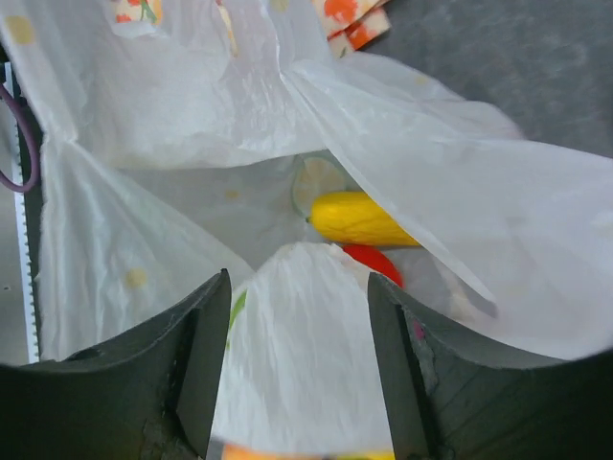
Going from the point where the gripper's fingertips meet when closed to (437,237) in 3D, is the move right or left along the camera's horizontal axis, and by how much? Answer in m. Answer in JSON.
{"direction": "right", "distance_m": 0.068}

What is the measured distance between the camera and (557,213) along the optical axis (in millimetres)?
180

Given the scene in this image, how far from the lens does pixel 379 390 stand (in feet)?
0.567

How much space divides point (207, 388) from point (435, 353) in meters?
0.068

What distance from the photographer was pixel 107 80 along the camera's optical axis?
0.214 meters

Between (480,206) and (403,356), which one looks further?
(480,206)

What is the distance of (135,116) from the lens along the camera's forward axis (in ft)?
0.732

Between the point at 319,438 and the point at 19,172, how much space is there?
1.383ft

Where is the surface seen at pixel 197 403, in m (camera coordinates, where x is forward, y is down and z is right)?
(0.100, 0.046, -0.029)

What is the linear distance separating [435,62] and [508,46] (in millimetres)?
67

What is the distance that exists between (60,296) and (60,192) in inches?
2.15

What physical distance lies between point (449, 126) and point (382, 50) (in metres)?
0.228

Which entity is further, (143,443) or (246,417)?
(246,417)

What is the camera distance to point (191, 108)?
8.54 inches

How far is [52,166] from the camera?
196 millimetres

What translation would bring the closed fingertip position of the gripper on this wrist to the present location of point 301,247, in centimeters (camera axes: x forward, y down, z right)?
(7.4, -1.1, 0.0)

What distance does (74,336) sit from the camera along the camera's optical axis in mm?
193

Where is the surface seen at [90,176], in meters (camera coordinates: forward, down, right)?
(0.207, -0.030, -0.119)

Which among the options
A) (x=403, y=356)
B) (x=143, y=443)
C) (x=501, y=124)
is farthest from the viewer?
(x=501, y=124)

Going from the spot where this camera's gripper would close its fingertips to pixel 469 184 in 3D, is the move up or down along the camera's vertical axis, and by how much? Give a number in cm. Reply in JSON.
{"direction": "up", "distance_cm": 4.3}

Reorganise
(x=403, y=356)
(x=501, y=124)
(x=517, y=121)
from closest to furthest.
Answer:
(x=403, y=356) → (x=501, y=124) → (x=517, y=121)

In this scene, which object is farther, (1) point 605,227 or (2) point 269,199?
(2) point 269,199

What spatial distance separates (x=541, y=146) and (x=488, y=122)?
9.8 centimetres

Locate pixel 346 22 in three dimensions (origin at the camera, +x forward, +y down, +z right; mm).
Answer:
(342, -192, 38)

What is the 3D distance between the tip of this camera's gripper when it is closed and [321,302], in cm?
4.8

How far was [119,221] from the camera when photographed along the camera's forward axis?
8.45 inches

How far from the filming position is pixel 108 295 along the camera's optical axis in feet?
0.676
